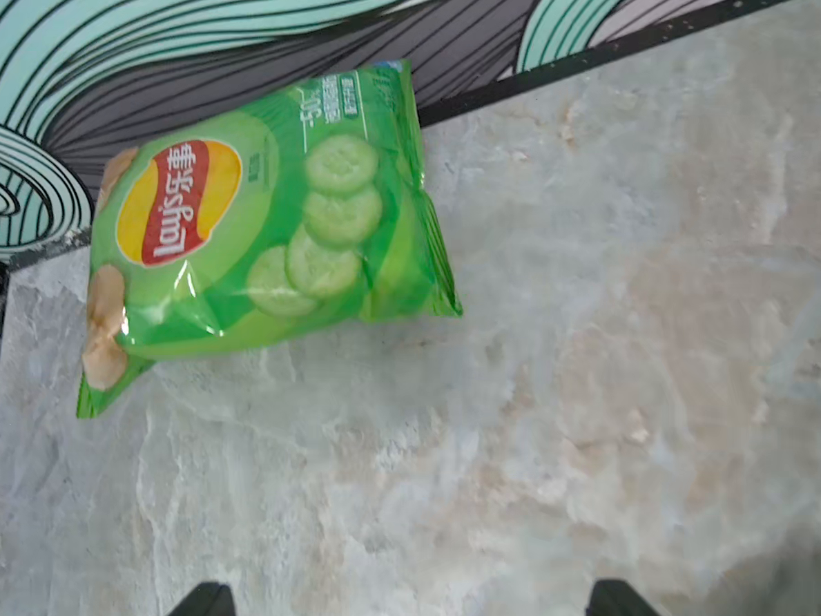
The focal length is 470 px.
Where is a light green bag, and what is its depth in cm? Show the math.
Position in the image: (258, 233)
Edge pixels: (92, 277), (425, 186)
Size in the image = √((425 - 92)² + (277 - 186)²) = 345 px
True size ≈ 17.7 cm
Distance from the camera = focal length × true size / size in the image = 470 × 17.7 / 345 = 24.1 cm
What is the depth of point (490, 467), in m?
0.23
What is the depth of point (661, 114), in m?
0.28
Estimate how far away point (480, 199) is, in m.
0.28
